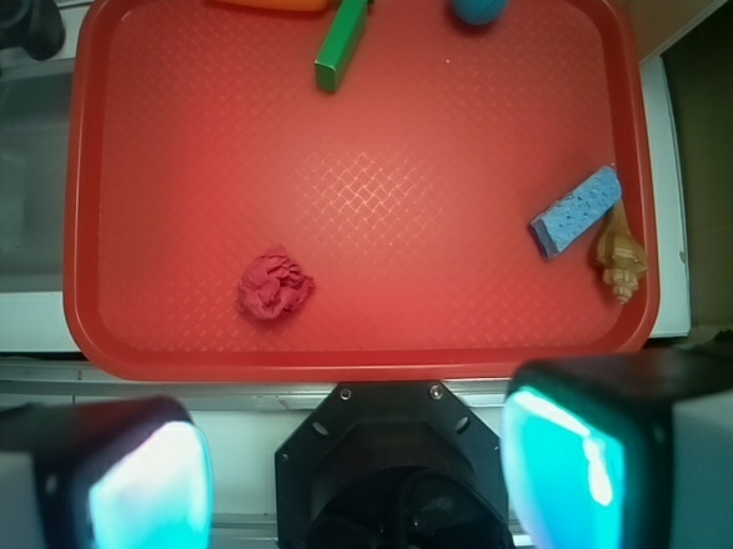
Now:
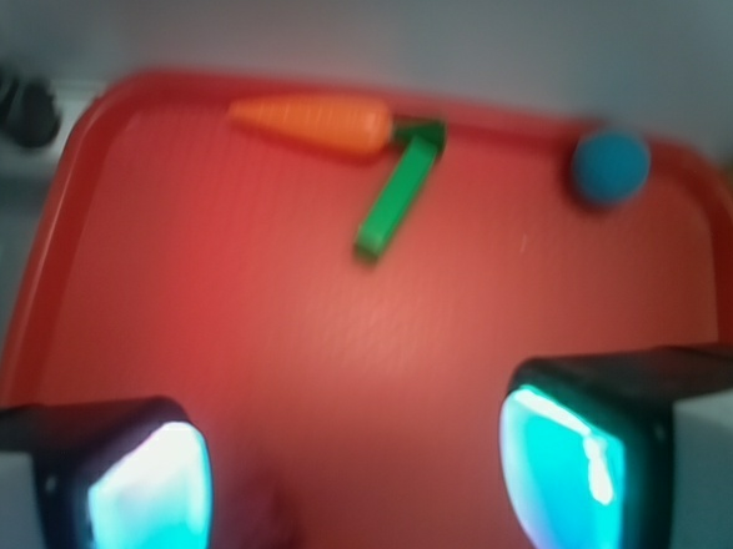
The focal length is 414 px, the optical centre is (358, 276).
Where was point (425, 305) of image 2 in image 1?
[375, 117]
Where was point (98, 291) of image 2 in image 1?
[128, 145]
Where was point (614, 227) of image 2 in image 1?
[520, 41]
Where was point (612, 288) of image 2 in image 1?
[521, 88]
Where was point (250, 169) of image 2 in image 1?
[226, 34]
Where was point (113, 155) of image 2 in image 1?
[117, 43]
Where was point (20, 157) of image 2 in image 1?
[42, 62]
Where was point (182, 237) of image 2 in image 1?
[184, 94]
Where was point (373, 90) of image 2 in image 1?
out of view
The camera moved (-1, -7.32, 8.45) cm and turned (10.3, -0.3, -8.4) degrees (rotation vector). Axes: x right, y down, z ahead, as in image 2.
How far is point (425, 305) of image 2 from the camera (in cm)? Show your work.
In image 1: (375, 117)
Lens distortion: small
Without the rotation = (375, 117) rotated by (-10.3, 0.3, 8.4) degrees = (393, 201)
Shift in y = 201 - 305 = -104 px
Pixels from centre = 201 - 276 = -75 px
Depth = (focal length * move down - pixels from centre * move ahead) / shift = (414 * (-7.32) - (-75) * 8.45) / (-104) = (-3030.48 - (-633.75)) / (-104) = -2396.73 / (-104) = 23.0 cm
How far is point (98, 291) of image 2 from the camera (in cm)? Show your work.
In image 1: (128, 145)
Lens distortion: too large to triangulate
Depth by eye ≈ 22.0 cm
